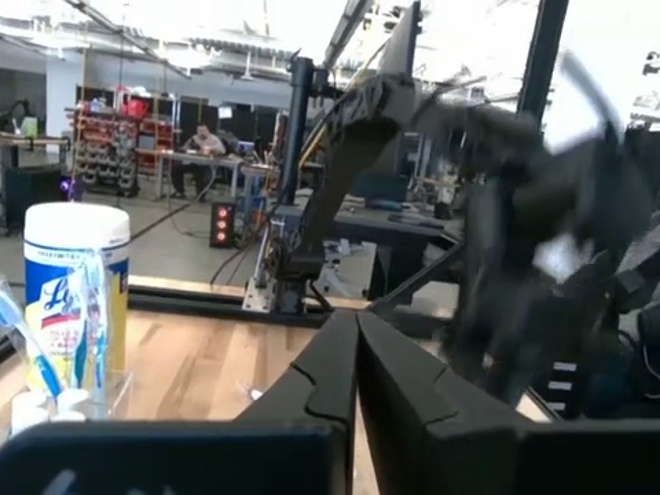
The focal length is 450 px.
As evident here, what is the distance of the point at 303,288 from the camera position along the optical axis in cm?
80.6

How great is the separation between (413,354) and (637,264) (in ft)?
3.128

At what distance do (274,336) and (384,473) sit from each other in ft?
2.211

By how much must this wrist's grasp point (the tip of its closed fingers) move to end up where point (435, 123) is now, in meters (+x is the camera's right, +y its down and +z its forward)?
(0.095, -0.140, 0.325)

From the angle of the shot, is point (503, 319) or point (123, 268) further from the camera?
point (123, 268)

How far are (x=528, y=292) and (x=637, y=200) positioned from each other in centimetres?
9.0

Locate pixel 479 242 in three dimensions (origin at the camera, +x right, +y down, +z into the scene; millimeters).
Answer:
(117, -4, 353)

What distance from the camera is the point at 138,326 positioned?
689mm

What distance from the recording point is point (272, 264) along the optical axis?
798 millimetres

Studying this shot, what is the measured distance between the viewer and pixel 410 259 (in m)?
1.287

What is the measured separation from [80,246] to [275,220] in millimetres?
369

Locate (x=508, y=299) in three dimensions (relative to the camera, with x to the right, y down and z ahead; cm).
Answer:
(13.1, 3.8, 33.2)

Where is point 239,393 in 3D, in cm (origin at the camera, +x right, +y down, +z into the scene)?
(-11.4, 18.6, 55.7)

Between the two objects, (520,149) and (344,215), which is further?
(344,215)

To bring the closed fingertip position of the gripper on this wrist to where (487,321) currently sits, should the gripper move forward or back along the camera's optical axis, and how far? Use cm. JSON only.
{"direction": "forward", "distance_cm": 22.6}

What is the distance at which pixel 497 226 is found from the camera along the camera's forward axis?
0.346 m

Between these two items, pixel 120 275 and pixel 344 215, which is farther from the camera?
pixel 344 215

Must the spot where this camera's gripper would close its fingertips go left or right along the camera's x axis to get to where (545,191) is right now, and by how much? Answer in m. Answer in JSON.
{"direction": "right", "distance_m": 0.147}

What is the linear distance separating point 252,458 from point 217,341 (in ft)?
2.238

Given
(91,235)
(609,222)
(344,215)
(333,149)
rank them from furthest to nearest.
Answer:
(344,215) → (333,149) → (91,235) → (609,222)

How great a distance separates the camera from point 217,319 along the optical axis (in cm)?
75.9

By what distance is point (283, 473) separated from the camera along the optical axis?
0.035m

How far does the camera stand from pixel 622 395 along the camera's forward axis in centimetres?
143.2

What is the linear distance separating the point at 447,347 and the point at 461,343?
0.051 feet

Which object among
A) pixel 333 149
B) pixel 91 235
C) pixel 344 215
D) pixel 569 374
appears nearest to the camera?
pixel 91 235

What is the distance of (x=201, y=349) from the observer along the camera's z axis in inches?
25.65

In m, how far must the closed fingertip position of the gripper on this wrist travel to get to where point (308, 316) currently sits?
0.703
